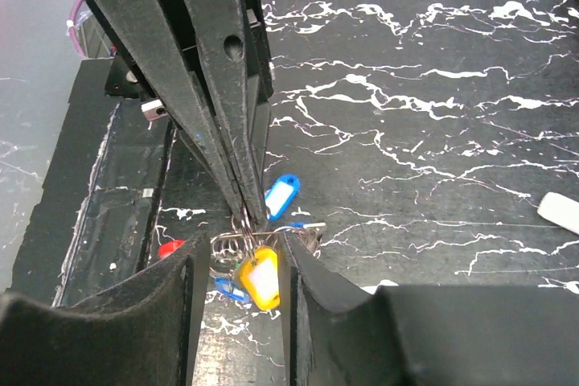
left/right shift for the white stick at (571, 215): Right 25.8 centimetres
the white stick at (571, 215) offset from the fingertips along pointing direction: 8.0 centimetres
